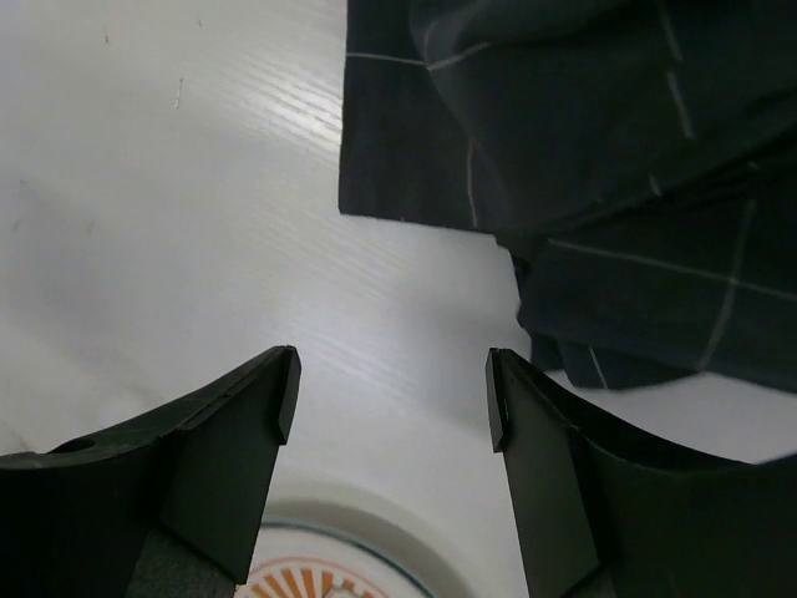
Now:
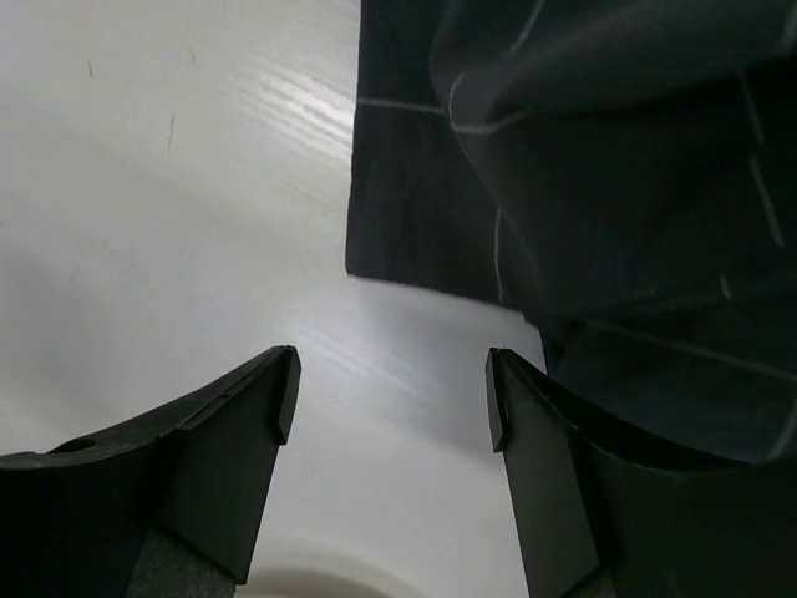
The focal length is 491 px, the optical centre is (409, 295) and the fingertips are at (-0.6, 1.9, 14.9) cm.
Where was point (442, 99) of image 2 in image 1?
[420, 48]
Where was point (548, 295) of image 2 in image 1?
[511, 216]
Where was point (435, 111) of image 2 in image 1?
[414, 62]
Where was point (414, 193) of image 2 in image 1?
[396, 135]
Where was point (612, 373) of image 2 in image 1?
[571, 285]
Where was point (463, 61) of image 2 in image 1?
[437, 12]
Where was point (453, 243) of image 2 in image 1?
[432, 179]
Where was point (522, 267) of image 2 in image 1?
[492, 193]
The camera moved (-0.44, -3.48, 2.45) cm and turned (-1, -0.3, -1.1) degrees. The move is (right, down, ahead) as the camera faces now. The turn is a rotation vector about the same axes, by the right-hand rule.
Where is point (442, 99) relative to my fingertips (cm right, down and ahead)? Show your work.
Same point in image 1: (420, 48)
Lens distortion: small
Corrected for the turn = (420, 48) rotated by (1, 0.3, 1.1) degrees = (428, 37)
Disparity in y = 37 - 99 = -62 px
Pixels from centre = 37 - 295 = -258 px
Depth = (focal length * move down - pixels from centre * move ahead) / disparity = (491 * (-3.48) - (-258) * 2.45) / (-62) = (-1708.68 - (-632.1)) / (-62) = -1076.58 / (-62) = 17.4 cm
Right of the camera = (x - centre x) * depth / focal length = (442 - 409) * 17.4 / 491 = 1.2 cm
Down from the camera = (y - centre y) * depth / focal length = (99 - 295) * 17.4 / 491 = -6.9 cm
From the fingertips = (right, down, depth) - fingertips = (1.2, -6.9, 17.4) - (-0.6, 1.9, 14.9) = (1.8, -8.8, 2.5) cm
Between the fingers? no
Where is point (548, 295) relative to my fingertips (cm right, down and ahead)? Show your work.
Same point in image 1: (511, 216)
Lens distortion: small
Corrected for the turn = (511, 216) rotated by (1, 0.3, 1.1) degrees = (516, 209)
Disparity in y = 209 - 295 = -86 px
Pixels from centre = 209 - 295 = -86 px
Depth = (focal length * move down - pixels from centre * move ahead) / disparity = (491 * (-3.48) - (-86) * 2.45) / (-86) = (-1708.68 - (-210.7)) / (-86) = -1497.98 / (-86) = 17.4 cm
Right of the camera = (x - centre x) * depth / focal length = (548 - 409) * 17.4 / 491 = 4.9 cm
Down from the camera = (y - centre y) * depth / focal length = (295 - 295) * 17.4 / 491 = 0.0 cm
From the fingertips = (right, down, depth) - fingertips = (4.9, 0.0, 17.4) - (-0.6, 1.9, 14.9) = (5.5, -1.9, 2.5) cm
Between the fingers? no
